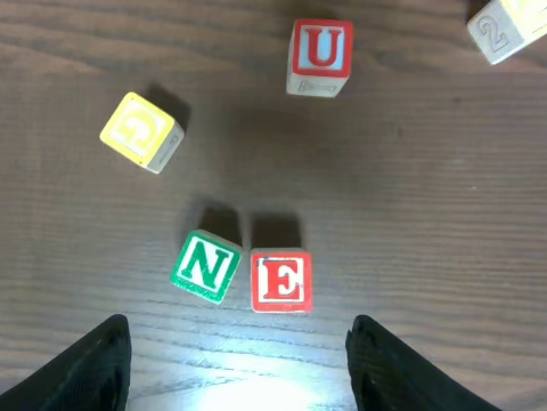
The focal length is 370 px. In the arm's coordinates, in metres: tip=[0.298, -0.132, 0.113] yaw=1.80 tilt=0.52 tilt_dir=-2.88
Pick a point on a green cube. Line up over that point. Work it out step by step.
Green cube: at (209, 258)
Spot straight below the gripper: (237, 275)
Gap right in the image ~ -0.014 m
Gap up in the image ~ 0.011 m
Image right, in the arm's axes = (cos(yaw), sin(yaw)) = (cos(1.80), sin(1.80)) = (-0.227, 0.974)
Image up, in the arm's axes = (-sin(yaw), cos(yaw)) = (-0.974, -0.227)
Move = gap right * image right + gap up * image up = -0.014 * (-0.227, 0.974) + 0.011 * (-0.974, -0.227) = (-0.008, -0.016) m
Goal = tip + move = (0.298, -0.132) + (-0.008, -0.016) = (0.290, -0.148) m
Length of the move = sqrt((-0.008)**2 + (-0.016)**2) = 0.018 m
Lined up before moving (within 0.02 m)? 0.018 < 0.02, so yes
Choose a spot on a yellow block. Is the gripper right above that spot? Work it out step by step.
Yellow block: at (538, 21)
Spot straight below the gripper: (237, 275)
Gap right in the image ~ 0.150 m
Gap up in the image ~ 0.133 m
Image right, in the arm's axes = (cos(yaw), sin(yaw)) = (cos(1.80), sin(1.80)) = (-0.227, 0.974)
Image up, in the arm's axes = (-sin(yaw), cos(yaw)) = (-0.974, -0.227)
Move = gap right * image right + gap up * image up = 0.150 * (-0.227, 0.974) + 0.133 * (-0.974, -0.227) = (-0.164, 0.116) m
Goal = tip + move = (0.298, -0.132) + (-0.164, 0.116) = (0.134, -0.016) m
Length of the move = sqrt((-0.164)**2 + 0.116**2) = 0.201 m
Lined up (within 0.02 m)? 0.201 >= 0.02, so no
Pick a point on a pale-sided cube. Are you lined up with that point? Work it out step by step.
Pale-sided cube: at (320, 41)
Spot straight below the gripper: (237, 275)
Gap right in the image ~ 0.042 m
Gap up in the image ~ 0.124 m
Image right, in the arm's axes = (cos(yaw), sin(yaw)) = (cos(1.80), sin(1.80)) = (-0.227, 0.974)
Image up, in the arm's axes = (-sin(yaw), cos(yaw)) = (-0.974, -0.227)
Move = gap right * image right + gap up * image up = 0.042 * (-0.227, 0.974) + 0.124 * (-0.974, -0.227) = (-0.130, 0.013) m
Goal = tip + move = (0.298, -0.132) + (-0.130, 0.013) = (0.168, -0.119) m
Length of the move = sqrt((-0.130)**2 + 0.013**2) = 0.131 m
Lined up (within 0.02 m)? 0.131 >= 0.02, so no
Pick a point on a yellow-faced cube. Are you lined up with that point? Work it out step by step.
Yellow-faced cube: at (144, 133)
Spot straight below the gripper: (237, 275)
Gap right in the image ~ -0.049 m
Gap up in the image ~ 0.076 m
Image right, in the arm's axes = (cos(yaw), sin(yaw)) = (cos(1.80), sin(1.80)) = (-0.227, 0.974)
Image up, in the arm's axes = (-sin(yaw), cos(yaw)) = (-0.974, -0.227)
Move = gap right * image right + gap up * image up = -0.049 * (-0.227, 0.974) + 0.076 * (-0.974, -0.227) = (-0.063, -0.065) m
Goal = tip + move = (0.298, -0.132) + (-0.063, -0.065) = (0.235, -0.197) m
Length of the move = sqrt((-0.063)**2 + (-0.065)**2) = 0.091 m
Lined up (within 0.02 m)? 0.091 >= 0.02, so no
